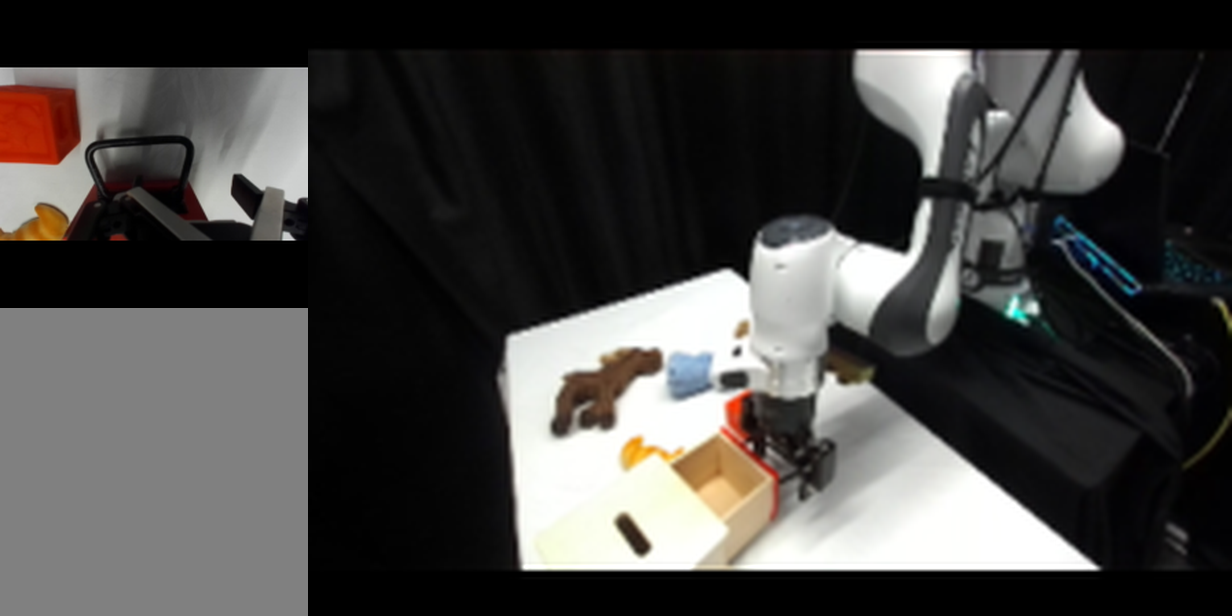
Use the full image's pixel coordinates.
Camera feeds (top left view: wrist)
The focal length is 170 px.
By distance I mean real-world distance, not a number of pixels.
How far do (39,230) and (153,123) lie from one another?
0.648ft

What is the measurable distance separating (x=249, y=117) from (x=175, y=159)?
94 mm

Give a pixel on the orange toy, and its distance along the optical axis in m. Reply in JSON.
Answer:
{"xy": [46, 222], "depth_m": 0.210}

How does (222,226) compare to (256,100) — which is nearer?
(222,226)

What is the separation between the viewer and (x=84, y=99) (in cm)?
16.7

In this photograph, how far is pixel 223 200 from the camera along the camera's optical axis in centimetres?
22.8

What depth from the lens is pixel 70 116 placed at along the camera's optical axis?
15.8cm

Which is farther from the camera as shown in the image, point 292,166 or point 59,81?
point 292,166

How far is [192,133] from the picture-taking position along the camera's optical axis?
0.187 meters

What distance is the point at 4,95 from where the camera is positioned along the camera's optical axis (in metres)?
0.116

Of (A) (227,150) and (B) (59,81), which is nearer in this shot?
(B) (59,81)

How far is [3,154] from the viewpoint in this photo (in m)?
0.133

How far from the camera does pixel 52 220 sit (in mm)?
212

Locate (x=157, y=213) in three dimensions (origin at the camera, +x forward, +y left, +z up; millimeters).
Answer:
(86, -1, -30)

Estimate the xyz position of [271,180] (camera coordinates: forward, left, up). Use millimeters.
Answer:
(218, -154, -33)

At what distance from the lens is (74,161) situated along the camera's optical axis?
0.635 feet

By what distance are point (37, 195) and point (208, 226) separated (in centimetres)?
21.7

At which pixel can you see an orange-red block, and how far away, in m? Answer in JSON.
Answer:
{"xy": [34, 124], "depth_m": 0.126}

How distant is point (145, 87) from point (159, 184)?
0.108 m
